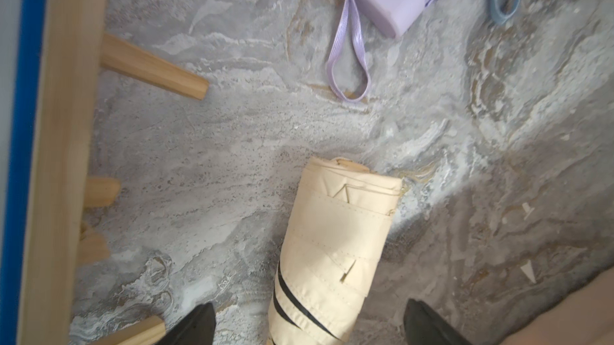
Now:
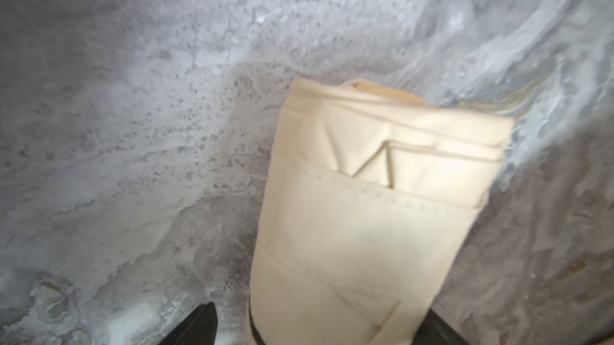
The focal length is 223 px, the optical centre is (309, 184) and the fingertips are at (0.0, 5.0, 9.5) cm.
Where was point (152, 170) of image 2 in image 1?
[232, 194]
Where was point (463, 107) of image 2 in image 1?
[397, 172]
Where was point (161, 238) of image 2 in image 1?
[228, 234]
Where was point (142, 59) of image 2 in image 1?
[238, 141]
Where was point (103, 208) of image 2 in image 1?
[201, 214]
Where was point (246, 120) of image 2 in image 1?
[284, 172]
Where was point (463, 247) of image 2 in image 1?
[406, 253]
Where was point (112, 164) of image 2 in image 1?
[212, 190]
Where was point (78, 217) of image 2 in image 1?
[186, 218]
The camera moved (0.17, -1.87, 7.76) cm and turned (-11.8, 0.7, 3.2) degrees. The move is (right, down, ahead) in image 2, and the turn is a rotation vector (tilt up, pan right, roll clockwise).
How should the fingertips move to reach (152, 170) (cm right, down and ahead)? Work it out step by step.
Same point in image 1: (232, 194)
Lens distortion: small
With the camera's turn undone = (232, 194) rotated by (11.8, -0.7, -3.2) degrees = (228, 152)
Parallax in x = 228 - 152 = 76 px
Pixels from centre = 228 - 309 = -81 px
Depth = (focal length * move right - pixels from centre * move ahead) / parallax = (223 * 0.17 - (-81) * 7.76) / 76 = (37.91 - (-628.56)) / 76 = 666.47 / 76 = 8.8 cm
Right of the camera = (x - centre x) * depth / focal length = (152 - 309) * 8.8 / 223 = -6.2 cm
Down from the camera = (y - centre y) * depth / focal length = (170 - 184) * 8.8 / 223 = -0.6 cm
From the fingertips = (right, down, depth) - fingertips = (-6.2, -0.6, 8.8) - (0.0, 5.0, 9.5) = (-6.2, -5.6, -0.7) cm
Is that point where the fingertips would close? no
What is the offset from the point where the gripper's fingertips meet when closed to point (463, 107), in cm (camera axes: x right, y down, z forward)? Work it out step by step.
Same point in image 1: (397, 172)
Lens distortion: small
With the camera's turn undone = (397, 172) rotated by (11.8, -0.7, -3.2) degrees = (395, 120)
Parallax in x = 395 - 463 = -68 px
Pixels from centre = 395 - 309 = 86 px
Depth = (focal length * move right - pixels from centre * move ahead) / parallax = (223 * 0.17 - 86 * 7.76) / (-68) = (37.91 - 667.36) / (-68) = -629.45 / (-68) = 9.3 cm
Right of the camera ≈ 6.4 cm
Down from the camera ≈ -3.0 cm
From the fingertips = (right, down, depth) - fingertips = (6.4, -3.0, 9.3) - (0.0, 5.0, 9.5) = (6.4, -8.0, -0.2) cm
Is that point where the fingertips would close? no
